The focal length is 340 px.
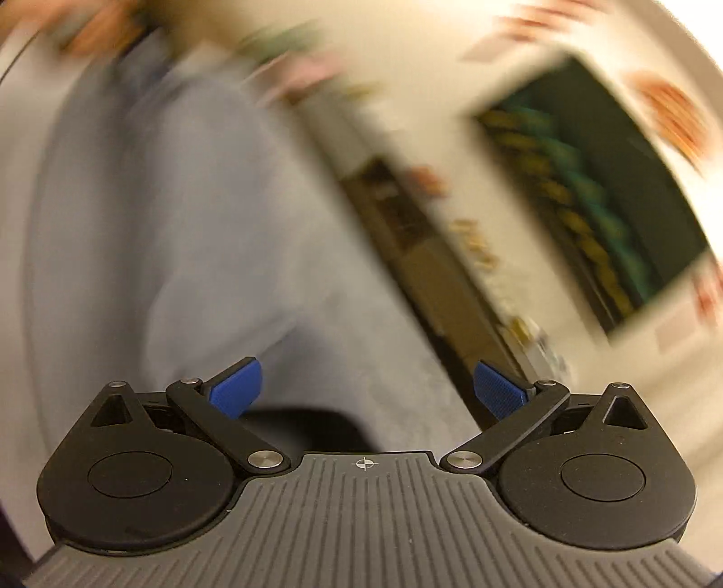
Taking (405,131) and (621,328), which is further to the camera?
(405,131)

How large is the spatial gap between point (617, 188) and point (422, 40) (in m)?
1.488

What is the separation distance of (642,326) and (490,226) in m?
1.119

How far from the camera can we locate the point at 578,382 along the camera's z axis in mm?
1707

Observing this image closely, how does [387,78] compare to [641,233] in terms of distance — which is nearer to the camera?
[641,233]

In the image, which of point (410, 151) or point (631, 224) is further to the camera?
point (410, 151)

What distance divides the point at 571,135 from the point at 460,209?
787 mm

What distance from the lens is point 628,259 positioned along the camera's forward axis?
4.548 ft

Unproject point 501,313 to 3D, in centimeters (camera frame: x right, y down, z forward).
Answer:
(64.0, 9.8, 156.1)

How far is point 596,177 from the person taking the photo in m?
1.385

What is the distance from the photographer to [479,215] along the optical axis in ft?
5.949

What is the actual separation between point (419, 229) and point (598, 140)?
1130 millimetres

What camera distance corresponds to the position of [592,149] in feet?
4.467

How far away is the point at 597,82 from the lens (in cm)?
126.8

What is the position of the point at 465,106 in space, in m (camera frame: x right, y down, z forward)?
(0.559, -1.106, 1.714)

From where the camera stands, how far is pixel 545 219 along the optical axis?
157.0cm

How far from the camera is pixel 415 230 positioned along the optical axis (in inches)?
68.28

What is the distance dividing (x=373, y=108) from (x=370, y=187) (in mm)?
654

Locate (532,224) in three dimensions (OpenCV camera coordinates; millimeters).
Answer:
(900, -386, 1693)

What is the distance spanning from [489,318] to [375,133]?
1098 millimetres

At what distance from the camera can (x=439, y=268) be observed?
1.578 m
